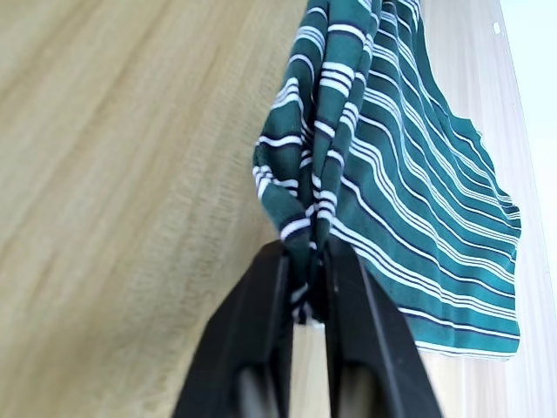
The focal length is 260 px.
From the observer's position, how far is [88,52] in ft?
0.349

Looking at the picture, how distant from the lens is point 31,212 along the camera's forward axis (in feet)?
0.298

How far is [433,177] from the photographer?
0.218 meters

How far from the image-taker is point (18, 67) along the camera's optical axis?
0.308 ft

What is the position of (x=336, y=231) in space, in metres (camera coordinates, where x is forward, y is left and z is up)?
(0.135, -0.027, -0.004)

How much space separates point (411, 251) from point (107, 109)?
179 millimetres

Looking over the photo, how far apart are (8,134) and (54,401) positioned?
9.2cm

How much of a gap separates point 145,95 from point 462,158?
0.289m

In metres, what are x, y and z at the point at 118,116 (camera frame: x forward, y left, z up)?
(0.109, 0.068, 0.044)

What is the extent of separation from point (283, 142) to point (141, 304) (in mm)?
85

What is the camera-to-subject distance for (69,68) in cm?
10.3

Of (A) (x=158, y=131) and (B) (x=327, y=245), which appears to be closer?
(B) (x=327, y=245)

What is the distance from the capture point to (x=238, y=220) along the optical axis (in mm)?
123

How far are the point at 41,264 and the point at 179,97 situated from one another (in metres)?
0.085

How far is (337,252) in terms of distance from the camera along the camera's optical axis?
7.6cm

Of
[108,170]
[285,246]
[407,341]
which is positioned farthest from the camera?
[108,170]

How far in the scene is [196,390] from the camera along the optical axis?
0.050 m

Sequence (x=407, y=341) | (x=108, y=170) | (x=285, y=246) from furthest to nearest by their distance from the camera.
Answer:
(x=108, y=170) → (x=285, y=246) → (x=407, y=341)

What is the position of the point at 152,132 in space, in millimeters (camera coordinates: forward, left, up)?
(113, 56, 38)

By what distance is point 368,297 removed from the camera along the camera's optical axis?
0.066 meters

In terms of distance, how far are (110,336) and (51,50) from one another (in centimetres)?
11.2
